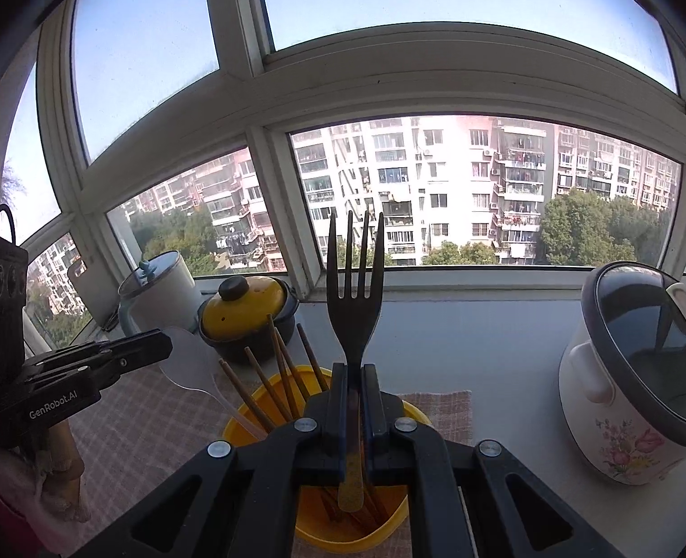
[request] Camera-to-point 492,230 range?
[reply] around 43.8 centimetres
[request] Camera-to-point 310,383 range?
[reply] around 21.1 centimetres
[request] Camera-to-point 454,164 range?
[reply] around 39.2 centimetres
[request] Camera-to-point 531,410 range?
[reply] around 25.6 centimetres
[request] Camera-to-point 538,383 range?
[reply] around 28.2 centimetres
[request] Camera-to-point 115,306 range?
[reply] around 69.0 centimetres
